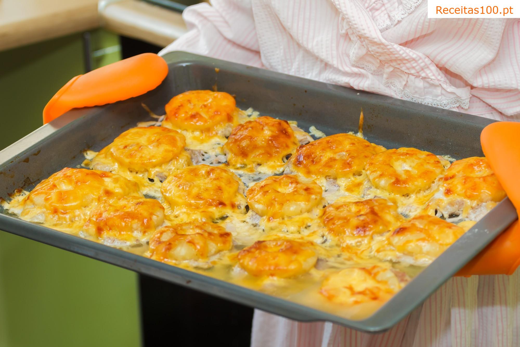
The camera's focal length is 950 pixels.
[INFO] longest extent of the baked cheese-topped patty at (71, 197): 9.8 cm
